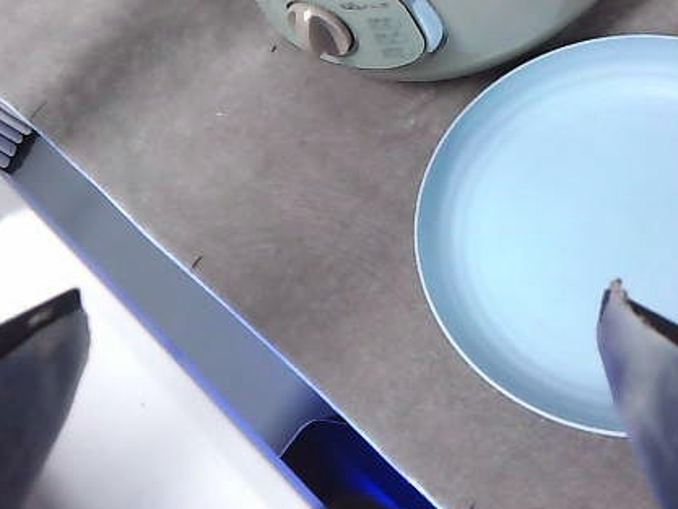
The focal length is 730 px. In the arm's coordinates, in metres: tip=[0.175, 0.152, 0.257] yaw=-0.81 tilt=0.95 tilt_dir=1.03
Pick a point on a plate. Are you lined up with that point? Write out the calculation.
Plate: at (634, 226)
Spot straight below the gripper: (528, 486)
Error right in the picture ≈ 0.067 m
Error up in the picture ≈ 0.116 m
Picture right, in the arm's axes = (cos(yaw), sin(yaw)) = (cos(-0.81), sin(-0.81)) = (0.689, -0.724)
Picture up, in the arm's axes = (-sin(yaw), cos(yaw)) = (0.724, 0.689)
Move = error right × picture right + error up × picture up = 0.067 × (0.689, -0.724) + 0.116 × (0.724, 0.689) = (0.130, 0.031) m
New position = tip + move = (0.175, 0.152) + (0.130, 0.031) = (0.305, 0.183) m
Length of the move = √(0.130² + 0.031²) = 0.134 m
Lined up (within 0.02 m)? 0.134 ≥ 0.02, so no
